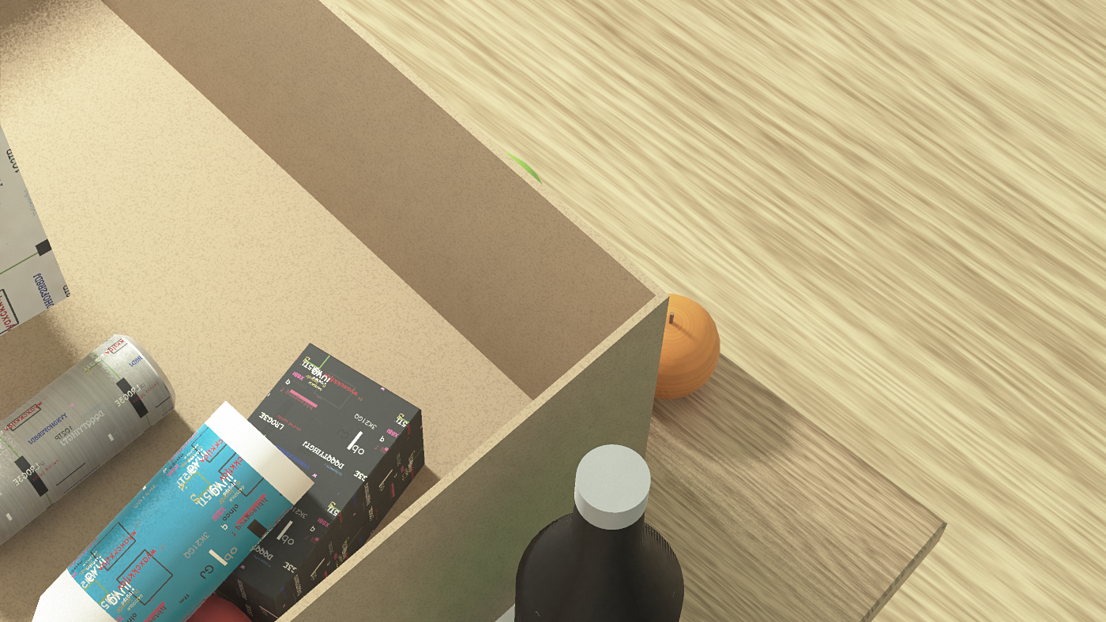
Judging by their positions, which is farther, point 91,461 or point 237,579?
point 91,461

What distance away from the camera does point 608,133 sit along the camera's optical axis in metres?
2.384

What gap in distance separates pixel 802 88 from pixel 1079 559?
656 millimetres

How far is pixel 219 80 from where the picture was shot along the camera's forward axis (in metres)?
1.222

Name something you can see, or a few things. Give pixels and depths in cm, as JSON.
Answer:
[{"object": "box", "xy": [346, 470], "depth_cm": 106.1}]

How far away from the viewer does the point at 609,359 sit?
3.098ft

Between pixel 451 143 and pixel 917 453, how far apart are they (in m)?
1.276

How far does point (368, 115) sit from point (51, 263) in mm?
182

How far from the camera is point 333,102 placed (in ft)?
3.614

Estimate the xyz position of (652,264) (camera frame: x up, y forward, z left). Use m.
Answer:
(0.053, 2.297, -0.113)

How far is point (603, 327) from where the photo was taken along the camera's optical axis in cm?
101.7

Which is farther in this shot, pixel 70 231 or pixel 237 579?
pixel 70 231

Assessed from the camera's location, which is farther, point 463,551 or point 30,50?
point 30,50

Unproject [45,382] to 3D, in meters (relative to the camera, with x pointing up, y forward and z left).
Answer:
(-0.041, 1.159, 0.291)

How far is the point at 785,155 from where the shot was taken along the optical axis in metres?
2.375

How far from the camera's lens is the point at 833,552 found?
1.123 metres

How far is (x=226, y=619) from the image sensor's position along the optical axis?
1.028 meters

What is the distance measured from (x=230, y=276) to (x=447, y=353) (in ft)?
0.455
